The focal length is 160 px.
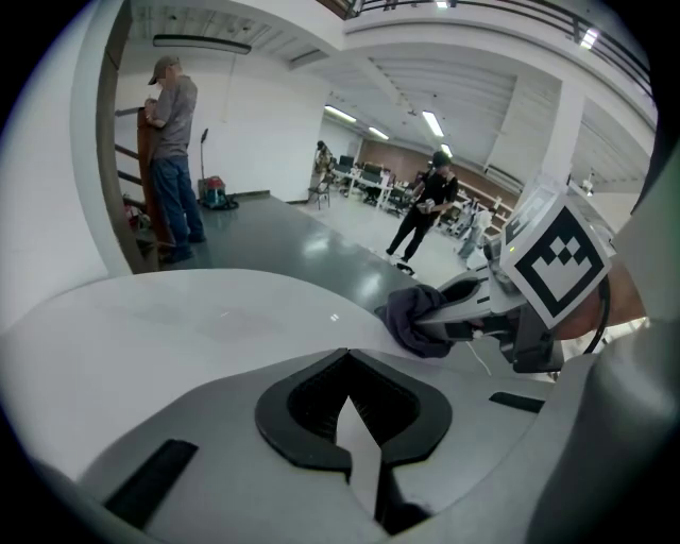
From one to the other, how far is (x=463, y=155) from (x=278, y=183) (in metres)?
5.545

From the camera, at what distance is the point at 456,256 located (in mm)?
3520

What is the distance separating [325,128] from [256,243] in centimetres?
412.9

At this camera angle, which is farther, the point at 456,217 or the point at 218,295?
the point at 456,217

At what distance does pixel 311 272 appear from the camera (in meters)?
1.526

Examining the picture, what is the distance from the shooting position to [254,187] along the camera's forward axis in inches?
101.31

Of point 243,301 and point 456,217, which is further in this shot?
point 456,217

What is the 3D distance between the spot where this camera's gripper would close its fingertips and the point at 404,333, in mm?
73

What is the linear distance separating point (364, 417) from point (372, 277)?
165.9cm

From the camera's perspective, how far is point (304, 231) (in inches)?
83.66

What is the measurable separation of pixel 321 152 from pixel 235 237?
315.8 centimetres

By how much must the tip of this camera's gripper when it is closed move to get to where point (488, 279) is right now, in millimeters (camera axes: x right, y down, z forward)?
(133, -45, 17)

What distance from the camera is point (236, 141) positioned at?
6.073ft

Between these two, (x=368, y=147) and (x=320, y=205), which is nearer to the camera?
(x=320, y=205)

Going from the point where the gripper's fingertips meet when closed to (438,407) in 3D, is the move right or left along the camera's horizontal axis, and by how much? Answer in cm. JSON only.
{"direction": "right", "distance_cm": 2.8}

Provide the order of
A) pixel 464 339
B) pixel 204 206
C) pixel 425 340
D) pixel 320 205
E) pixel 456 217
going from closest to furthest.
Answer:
pixel 464 339, pixel 425 340, pixel 204 206, pixel 320 205, pixel 456 217

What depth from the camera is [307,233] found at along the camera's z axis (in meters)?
2.109

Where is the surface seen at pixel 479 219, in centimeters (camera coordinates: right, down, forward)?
(321.8, -123.8, 306.8)

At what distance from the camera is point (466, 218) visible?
378.0cm

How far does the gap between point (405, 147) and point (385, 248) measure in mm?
4376

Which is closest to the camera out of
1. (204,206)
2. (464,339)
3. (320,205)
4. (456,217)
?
(464,339)

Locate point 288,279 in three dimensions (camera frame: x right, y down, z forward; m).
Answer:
(-0.077, 0.012, 0.215)

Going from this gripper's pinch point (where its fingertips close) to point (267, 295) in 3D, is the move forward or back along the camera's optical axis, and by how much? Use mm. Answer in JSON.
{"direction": "forward", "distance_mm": 79}

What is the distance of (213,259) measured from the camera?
4.083 feet

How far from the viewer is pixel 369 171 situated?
4.265 m

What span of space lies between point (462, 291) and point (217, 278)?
31.0 cm

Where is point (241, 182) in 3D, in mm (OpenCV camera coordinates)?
(-1802, -1569, 2337)
